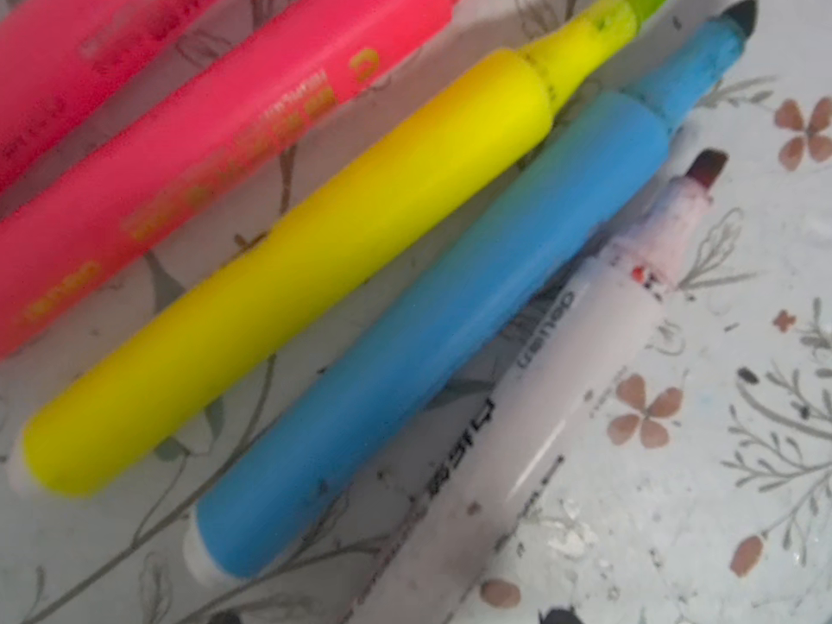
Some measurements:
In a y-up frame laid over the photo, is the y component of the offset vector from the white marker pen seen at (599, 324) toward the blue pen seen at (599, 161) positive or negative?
Positive
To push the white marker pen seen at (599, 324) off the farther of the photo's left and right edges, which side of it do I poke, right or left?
Right
